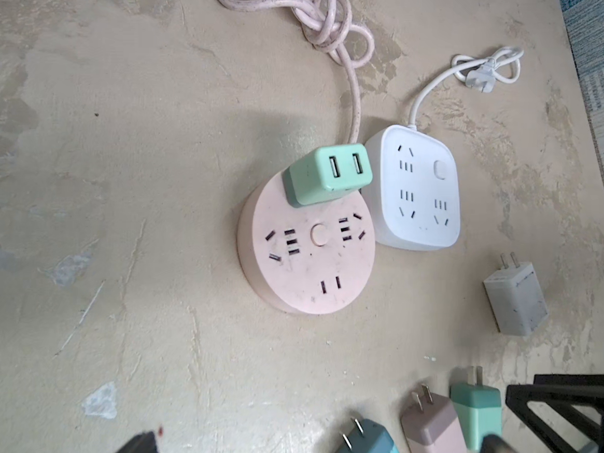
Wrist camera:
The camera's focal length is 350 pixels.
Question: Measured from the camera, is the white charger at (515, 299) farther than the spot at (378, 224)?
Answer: Yep

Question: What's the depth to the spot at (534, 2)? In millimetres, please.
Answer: 561 mm

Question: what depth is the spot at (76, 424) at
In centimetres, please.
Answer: 19.0 cm

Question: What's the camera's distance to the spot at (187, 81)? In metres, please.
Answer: 0.248 m

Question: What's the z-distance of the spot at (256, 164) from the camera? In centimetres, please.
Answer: 26.2 cm

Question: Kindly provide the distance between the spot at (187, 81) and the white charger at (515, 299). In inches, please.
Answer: 13.8 in

